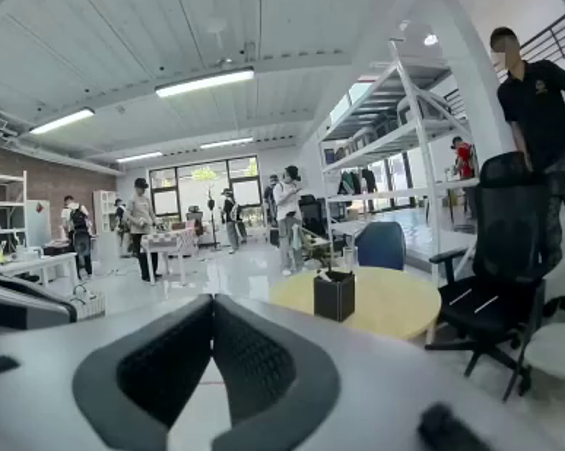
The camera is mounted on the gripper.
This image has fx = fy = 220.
Measured in 3D, the distance from point (66, 12) to point (248, 98) is ten feet.
Of point (281, 164) and point (345, 0), the shallower in depth is point (345, 0).
The camera depth at point (181, 156) is fifteen feet.
